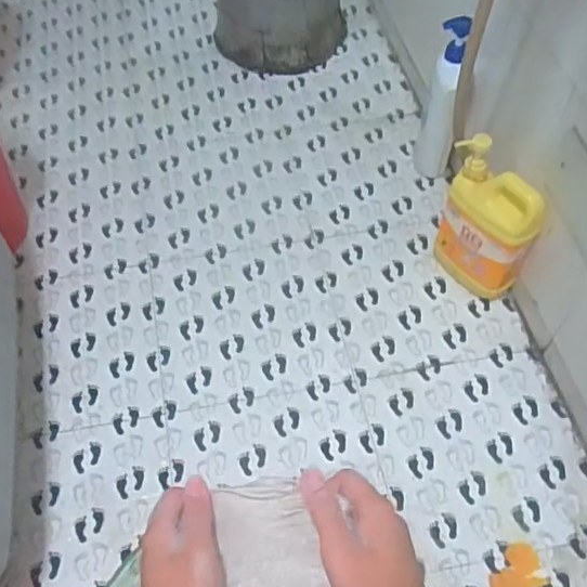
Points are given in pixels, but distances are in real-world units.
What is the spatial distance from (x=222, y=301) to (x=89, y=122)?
54.1 centimetres

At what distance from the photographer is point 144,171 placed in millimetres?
1222

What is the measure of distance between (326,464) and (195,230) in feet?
1.65

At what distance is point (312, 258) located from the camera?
3.642ft

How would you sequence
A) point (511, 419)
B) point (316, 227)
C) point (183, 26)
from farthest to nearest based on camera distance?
1. point (183, 26)
2. point (316, 227)
3. point (511, 419)

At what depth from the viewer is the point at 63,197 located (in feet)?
3.92

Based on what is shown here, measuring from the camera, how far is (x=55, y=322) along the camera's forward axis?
102.6 centimetres

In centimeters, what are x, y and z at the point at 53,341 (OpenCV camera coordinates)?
(-39.2, 7.9, 100.2)

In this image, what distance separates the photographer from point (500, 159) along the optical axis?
1.02 meters

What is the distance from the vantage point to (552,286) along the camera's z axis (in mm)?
931

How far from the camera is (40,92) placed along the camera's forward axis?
4.500 ft

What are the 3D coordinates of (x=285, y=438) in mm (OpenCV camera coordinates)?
(-13, 214, 903)

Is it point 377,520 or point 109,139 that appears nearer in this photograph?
point 377,520

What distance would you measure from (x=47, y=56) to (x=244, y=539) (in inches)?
52.45

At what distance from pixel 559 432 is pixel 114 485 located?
0.65 metres

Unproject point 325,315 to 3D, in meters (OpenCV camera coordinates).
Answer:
(0.052, 0.039, 1.039)

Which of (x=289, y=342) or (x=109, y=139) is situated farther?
(x=109, y=139)

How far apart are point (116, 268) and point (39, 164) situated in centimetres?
31.9

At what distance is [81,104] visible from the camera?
1353 millimetres

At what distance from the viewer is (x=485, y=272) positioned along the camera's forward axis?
101.2 centimetres

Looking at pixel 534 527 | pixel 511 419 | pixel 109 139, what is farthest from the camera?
pixel 109 139

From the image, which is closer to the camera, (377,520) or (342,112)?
(377,520)

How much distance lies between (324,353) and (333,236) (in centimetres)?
24.5
